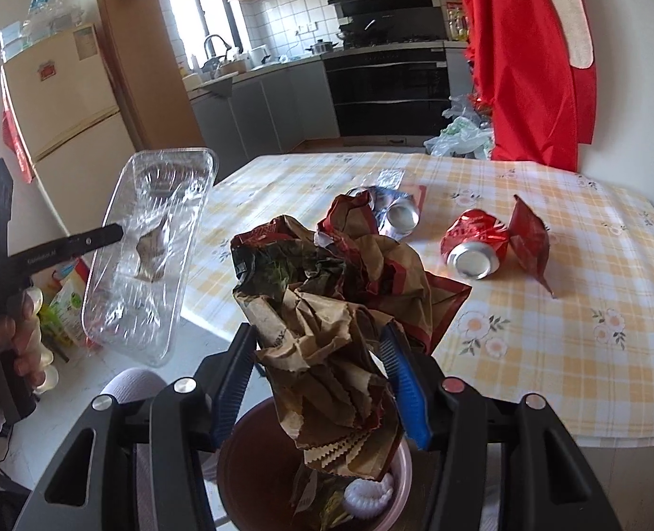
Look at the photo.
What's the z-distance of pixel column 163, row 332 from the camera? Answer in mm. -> Approx. 215 millimetres.
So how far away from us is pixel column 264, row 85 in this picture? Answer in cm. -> Approx. 173.4 centimetres.
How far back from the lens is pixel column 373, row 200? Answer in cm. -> Approx. 45.3 centimetres.
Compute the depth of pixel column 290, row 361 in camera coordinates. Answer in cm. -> Approx. 10.1 centimetres.
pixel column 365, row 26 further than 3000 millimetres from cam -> No.
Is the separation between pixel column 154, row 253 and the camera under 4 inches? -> No.
